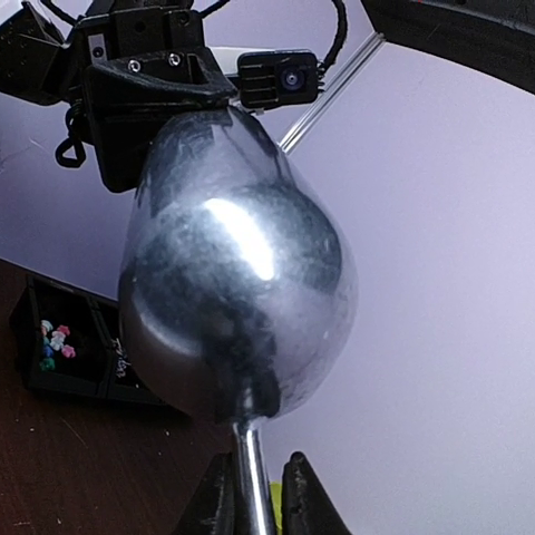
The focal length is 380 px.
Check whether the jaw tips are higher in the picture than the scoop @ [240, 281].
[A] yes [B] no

B

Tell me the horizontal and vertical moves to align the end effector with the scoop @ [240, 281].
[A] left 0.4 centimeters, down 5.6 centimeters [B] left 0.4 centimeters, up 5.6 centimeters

B

